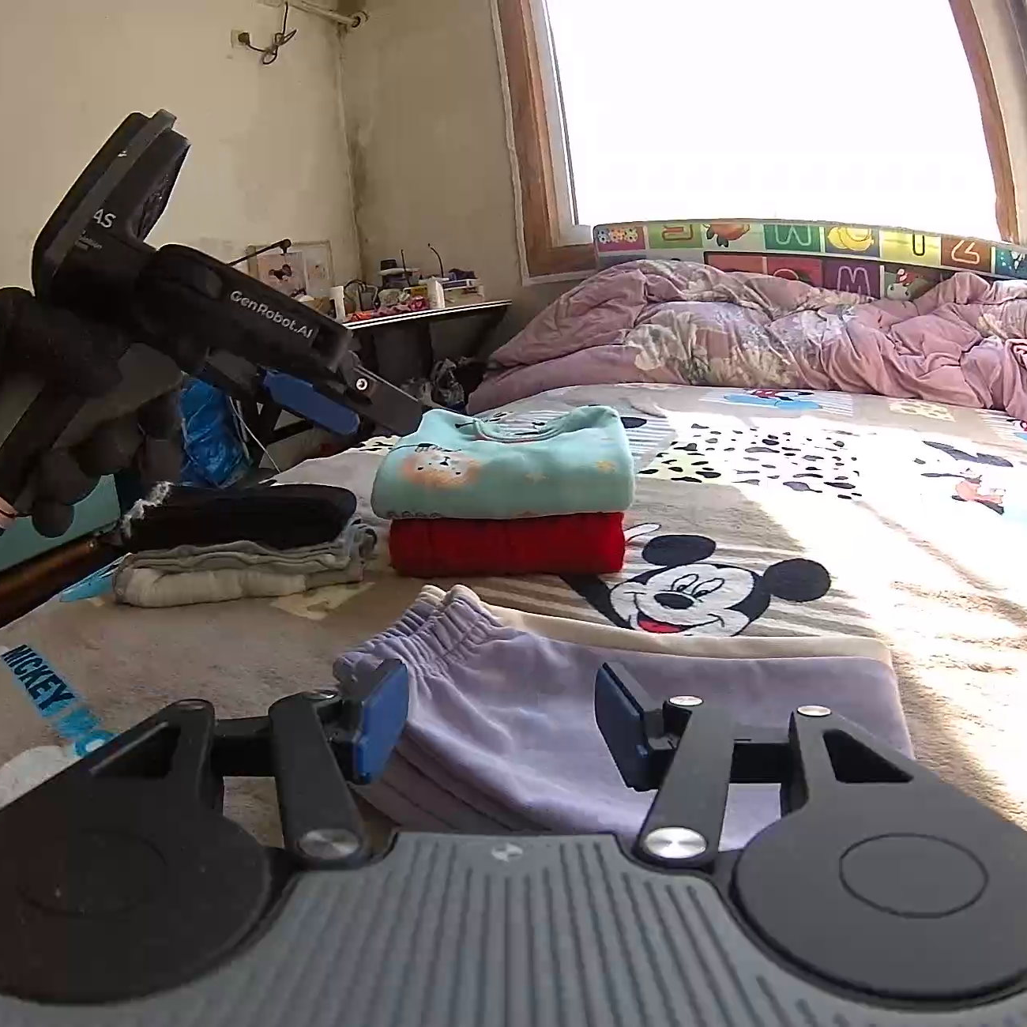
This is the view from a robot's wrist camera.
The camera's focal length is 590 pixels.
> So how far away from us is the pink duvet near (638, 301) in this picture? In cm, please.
145.9 cm
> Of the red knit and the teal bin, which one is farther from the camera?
the teal bin
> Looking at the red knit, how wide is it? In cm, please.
4.3 cm
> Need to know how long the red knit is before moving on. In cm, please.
19.1 cm
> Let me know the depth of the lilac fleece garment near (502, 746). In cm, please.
25.8 cm
